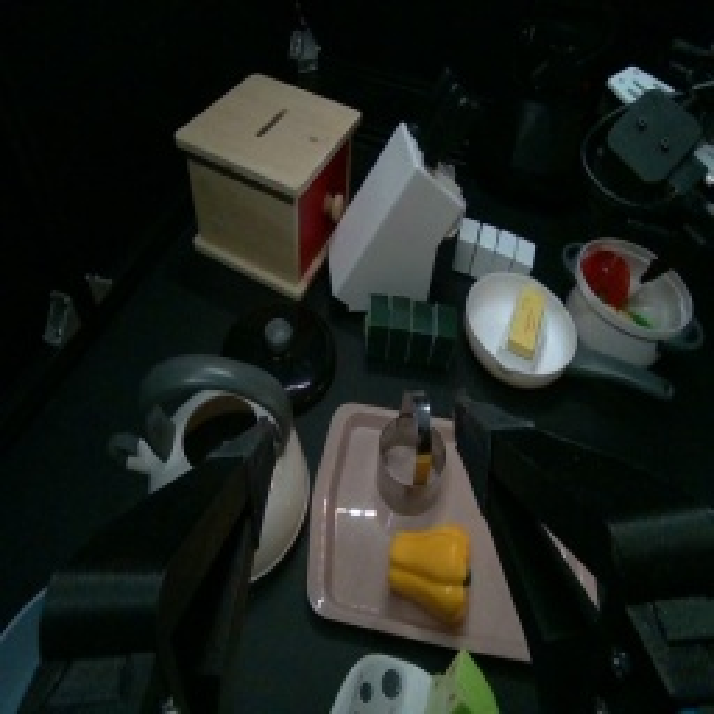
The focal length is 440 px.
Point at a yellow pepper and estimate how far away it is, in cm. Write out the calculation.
Pixel: (430, 570)
Opposite edges: (389, 574), (467, 574)
Apparent size = 467 - 389 = 78 px
Real size: about 5.2 cm
Depth = focal length * real size / apparent size = 440 * 5.2 / 78 = 29.3 cm
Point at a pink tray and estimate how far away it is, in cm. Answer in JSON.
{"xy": [352, 528], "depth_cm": 33.6}
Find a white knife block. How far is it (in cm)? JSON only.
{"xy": [391, 235], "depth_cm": 40.4}
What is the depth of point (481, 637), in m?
0.298
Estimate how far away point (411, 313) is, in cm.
41.6
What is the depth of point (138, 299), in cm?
44.5
